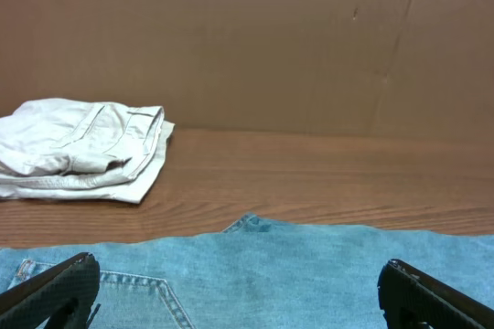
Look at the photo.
Lateral offset, tool tip to the jeans seen at (270, 274)?
30 mm right

right shift needed to reach the off-white cloth seen at (70, 149)? Yes or no?
no

Report the depth value at the jeans seen at (270, 274).
304 mm

